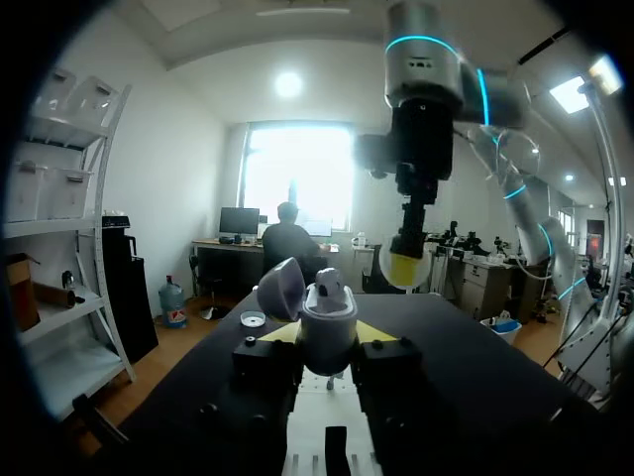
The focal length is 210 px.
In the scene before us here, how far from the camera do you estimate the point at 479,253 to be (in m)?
1.791

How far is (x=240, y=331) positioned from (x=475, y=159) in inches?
139.80

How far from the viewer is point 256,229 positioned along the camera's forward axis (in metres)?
2.500

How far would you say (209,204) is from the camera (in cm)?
247.1

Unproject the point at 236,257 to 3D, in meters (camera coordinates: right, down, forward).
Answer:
(-1.209, 0.195, 2.608)

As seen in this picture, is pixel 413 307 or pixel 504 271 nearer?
pixel 413 307

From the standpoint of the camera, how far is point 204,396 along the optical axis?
19.1cm

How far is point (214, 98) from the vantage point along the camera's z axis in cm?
188.3

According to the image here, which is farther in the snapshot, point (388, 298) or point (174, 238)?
point (174, 238)

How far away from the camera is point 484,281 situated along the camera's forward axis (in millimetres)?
1356

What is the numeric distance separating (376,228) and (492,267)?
1687 millimetres

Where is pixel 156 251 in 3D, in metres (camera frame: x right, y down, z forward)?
(-1.659, 0.084, 1.528)

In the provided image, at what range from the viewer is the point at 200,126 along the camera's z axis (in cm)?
193.5

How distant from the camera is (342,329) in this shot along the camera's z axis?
8.5 cm

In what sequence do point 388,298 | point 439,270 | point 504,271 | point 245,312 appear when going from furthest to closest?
point 439,270, point 504,271, point 388,298, point 245,312

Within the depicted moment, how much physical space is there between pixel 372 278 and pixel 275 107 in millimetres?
2426

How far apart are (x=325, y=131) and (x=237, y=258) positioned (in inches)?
85.19

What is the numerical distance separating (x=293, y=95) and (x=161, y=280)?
2.561 metres

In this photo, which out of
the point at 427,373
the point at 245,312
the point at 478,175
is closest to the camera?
the point at 427,373

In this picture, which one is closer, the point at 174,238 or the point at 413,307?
the point at 413,307

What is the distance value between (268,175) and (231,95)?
50.17 inches

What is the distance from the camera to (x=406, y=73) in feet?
0.489

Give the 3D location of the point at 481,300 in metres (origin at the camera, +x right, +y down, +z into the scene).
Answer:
(1.311, 0.491, 1.352)
